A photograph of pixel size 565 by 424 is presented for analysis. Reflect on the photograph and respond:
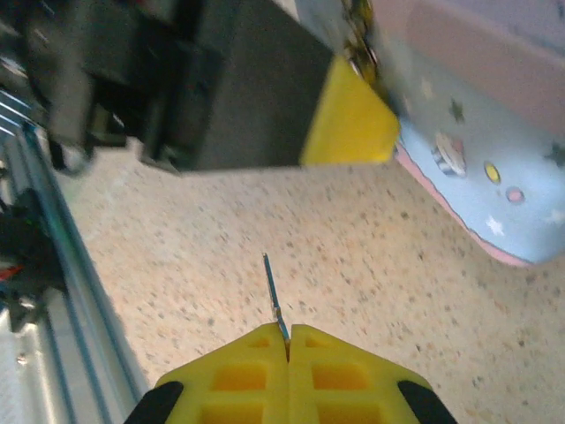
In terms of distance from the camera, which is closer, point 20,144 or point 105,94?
point 105,94

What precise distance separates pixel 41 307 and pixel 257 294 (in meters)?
0.25

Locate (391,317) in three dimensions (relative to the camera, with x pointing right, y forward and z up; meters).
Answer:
(0.053, 0.170, -0.050)

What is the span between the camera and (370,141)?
0.388ft

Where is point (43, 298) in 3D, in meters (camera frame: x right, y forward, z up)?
(-0.230, 0.328, -0.079)

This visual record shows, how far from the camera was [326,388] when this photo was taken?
2.87 inches

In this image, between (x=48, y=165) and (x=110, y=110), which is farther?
(x=48, y=165)

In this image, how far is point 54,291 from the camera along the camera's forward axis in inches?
12.96

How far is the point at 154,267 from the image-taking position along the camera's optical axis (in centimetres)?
27.3

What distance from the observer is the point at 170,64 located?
108mm

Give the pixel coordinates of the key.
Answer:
(271, 290)

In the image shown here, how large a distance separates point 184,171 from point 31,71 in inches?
2.57

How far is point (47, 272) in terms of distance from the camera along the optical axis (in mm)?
334

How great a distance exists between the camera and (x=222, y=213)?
25.7 centimetres

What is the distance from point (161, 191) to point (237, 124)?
223mm

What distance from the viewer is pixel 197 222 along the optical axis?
26.7 cm

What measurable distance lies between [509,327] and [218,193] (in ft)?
0.66

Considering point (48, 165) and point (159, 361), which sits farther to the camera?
point (48, 165)
